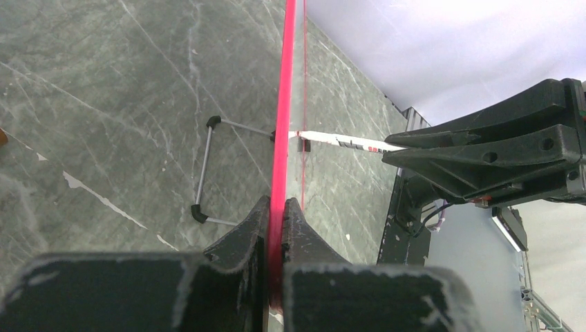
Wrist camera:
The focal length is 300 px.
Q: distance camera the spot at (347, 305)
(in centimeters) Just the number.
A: 3.1
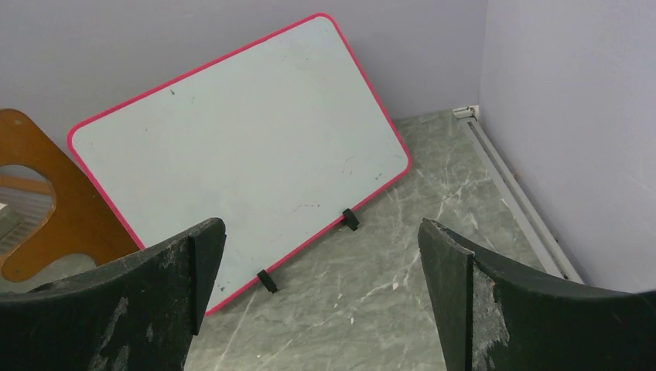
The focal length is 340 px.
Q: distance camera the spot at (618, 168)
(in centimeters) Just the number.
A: 35.6
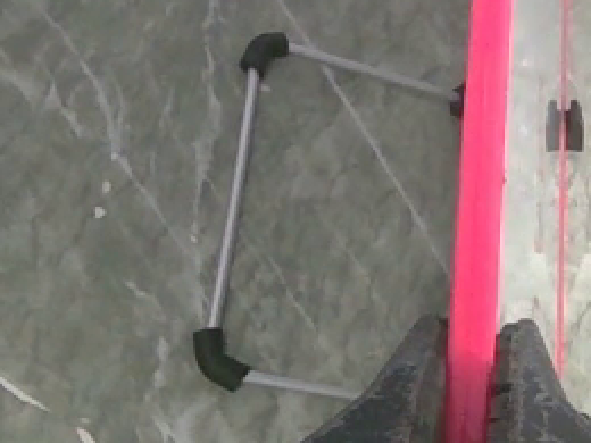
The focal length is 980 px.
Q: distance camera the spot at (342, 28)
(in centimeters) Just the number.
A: 46.0
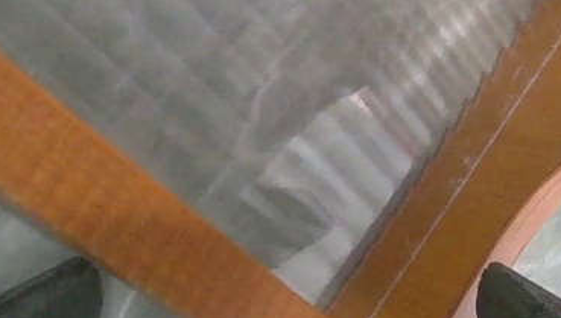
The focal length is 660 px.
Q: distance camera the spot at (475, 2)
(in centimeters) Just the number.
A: 20.4
